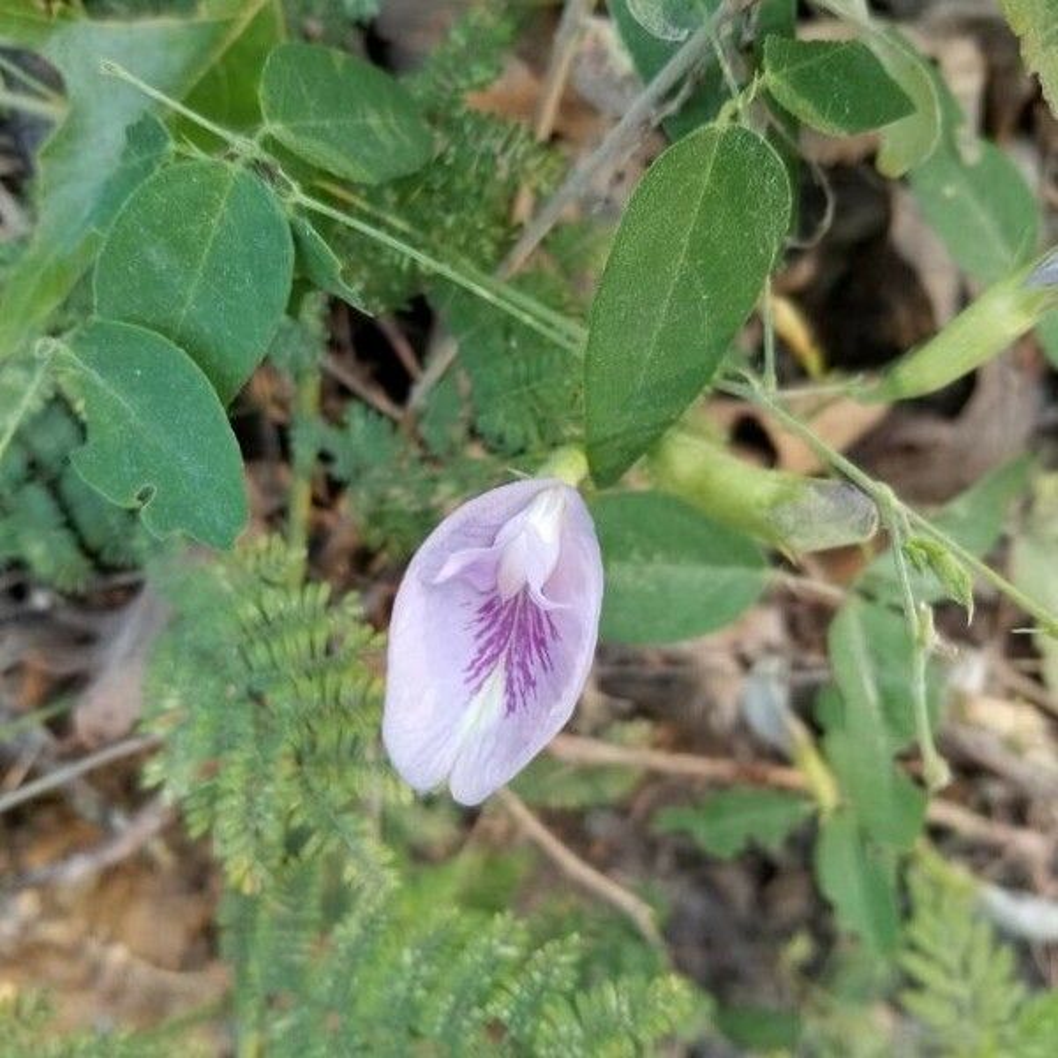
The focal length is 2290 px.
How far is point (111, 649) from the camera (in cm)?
36.3
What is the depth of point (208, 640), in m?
0.310
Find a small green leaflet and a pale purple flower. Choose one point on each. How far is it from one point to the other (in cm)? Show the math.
Small green leaflet: pixel (678, 288), depth ~ 26.2 cm
Pale purple flower: pixel (492, 637), depth ~ 27.7 cm
Difference in the image plane ~ 4.6 cm
Depth difference = 27.7 - 26.2 = 1.5 cm
Straight-line distance = sqrt(difference in the image plane**2 + depth difference**2) = sqrt(4.6**2 + 1.5**2) = 4.8 cm
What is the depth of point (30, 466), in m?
0.327
